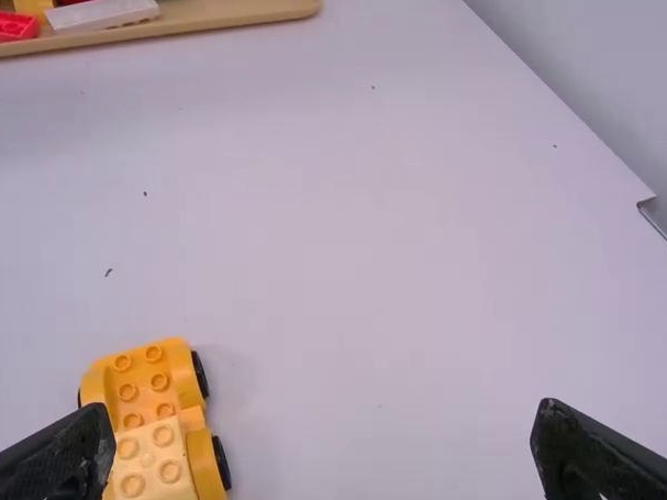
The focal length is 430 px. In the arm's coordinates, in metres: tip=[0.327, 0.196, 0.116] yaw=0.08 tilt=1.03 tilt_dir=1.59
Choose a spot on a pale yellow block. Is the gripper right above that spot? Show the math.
Pale yellow block: pixel (149, 477)
Going straight down, the gripper lands at: (293, 494)
Gap right in the image ≈ -0.064 m
Gap up in the image ≈ 0.002 m
Image right, in the arm's axes = (cos(yaw), sin(yaw)) = (cos(0.08), sin(0.08)) = (0.997, 0.080)
Image up, in the arm's axes = (-sin(yaw), cos(yaw)) = (-0.080, 0.997)
Move = gap right × image right + gap up × image up = -0.064 × (0.997, 0.080) + 0.002 × (-0.080, 0.997) = (-0.064, -0.003) m
Goal = tip + move = (0.327, 0.196) + (-0.064, -0.003) = (0.263, 0.193) m
Length of the move = √((-0.064)² + (-0.003)²) = 0.064 m
Lined up (within 0.02 m)? 0.064 ≥ 0.02, so no
